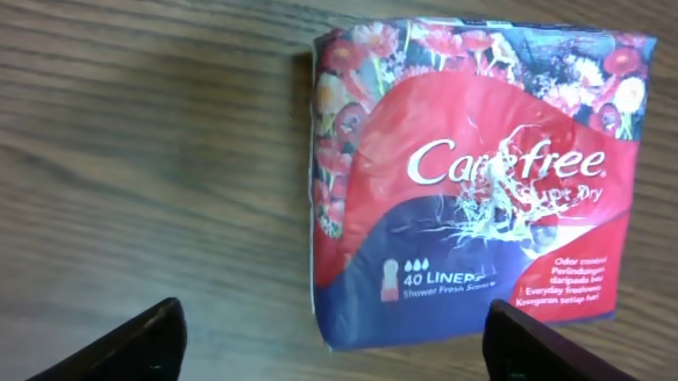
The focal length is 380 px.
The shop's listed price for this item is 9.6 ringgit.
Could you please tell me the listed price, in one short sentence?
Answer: The listed price is 9.6 ringgit.
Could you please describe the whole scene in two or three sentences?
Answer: A red and dark blue Carefree pack with a floral pattern along its top and left side lies on a brown wood-grain surface. Light glares off its shiny plastic wrapping. Two dark gripper fingertips show at the bottom edge of the view.
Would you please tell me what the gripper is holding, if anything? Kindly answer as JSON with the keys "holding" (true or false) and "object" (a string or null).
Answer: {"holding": false, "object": null}
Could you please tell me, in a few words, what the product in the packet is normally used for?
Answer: Everyday feminine hygiene
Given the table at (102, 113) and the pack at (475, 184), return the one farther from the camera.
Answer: table
